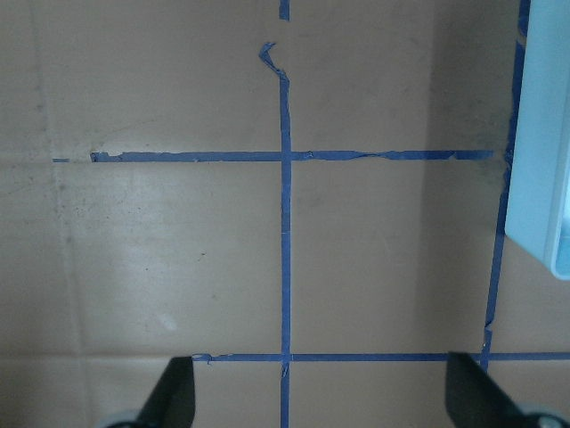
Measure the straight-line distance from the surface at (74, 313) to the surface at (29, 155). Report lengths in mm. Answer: ~187 mm
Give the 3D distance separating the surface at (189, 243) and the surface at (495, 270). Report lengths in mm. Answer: ~349 mm
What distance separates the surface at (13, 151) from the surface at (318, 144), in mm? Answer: ~328 mm
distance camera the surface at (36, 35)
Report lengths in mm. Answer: ~414 mm
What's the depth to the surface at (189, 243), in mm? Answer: ~464 mm
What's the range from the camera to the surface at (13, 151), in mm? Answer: ~441 mm
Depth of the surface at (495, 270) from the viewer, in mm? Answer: ~469 mm
